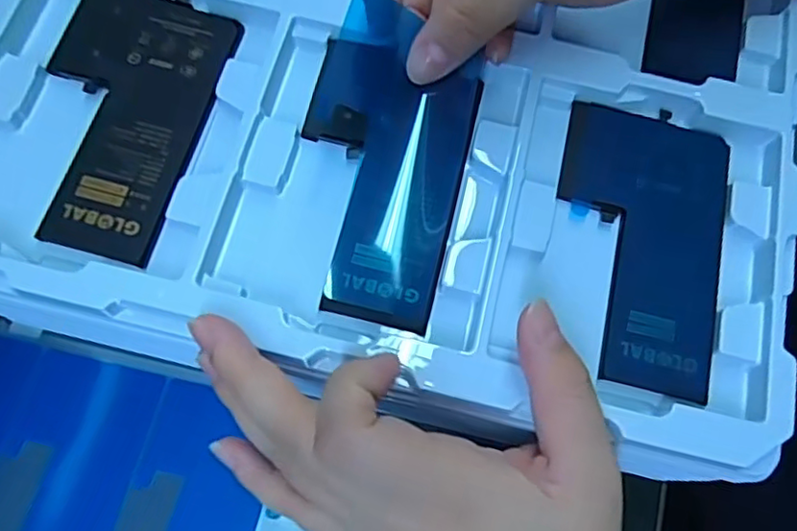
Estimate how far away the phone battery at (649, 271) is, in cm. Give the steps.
Edges: (649, 117), (625, 386)
True span ≈ 10.3 cm
Apparent span = √((649 - 625)² + (386 - 117)²) = 270 px
Focal length ≈ 620 px
Distance from the camera = focal length × true span / apparent span = 620 × 10.3 / 270 = 23.7 cm
